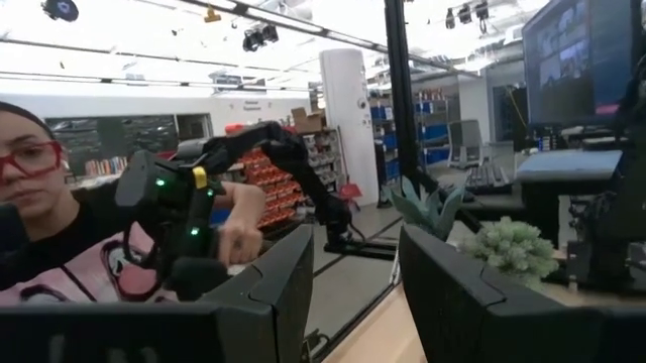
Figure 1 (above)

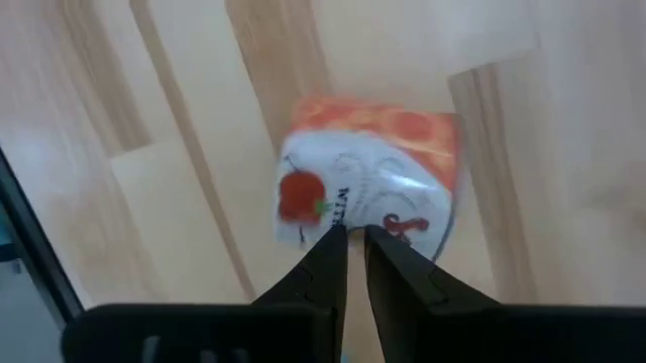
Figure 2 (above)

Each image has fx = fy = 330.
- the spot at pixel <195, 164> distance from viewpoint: 0.17 metres.
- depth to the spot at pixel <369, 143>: 0.11 metres.
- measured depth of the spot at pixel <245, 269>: 0.19 metres.
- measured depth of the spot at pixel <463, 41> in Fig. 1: 5.10 metres.
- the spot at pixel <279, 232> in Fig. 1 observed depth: 4.84 metres.
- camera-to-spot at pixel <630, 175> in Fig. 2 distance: 0.15 metres.
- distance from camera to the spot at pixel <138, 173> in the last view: 0.18 metres.
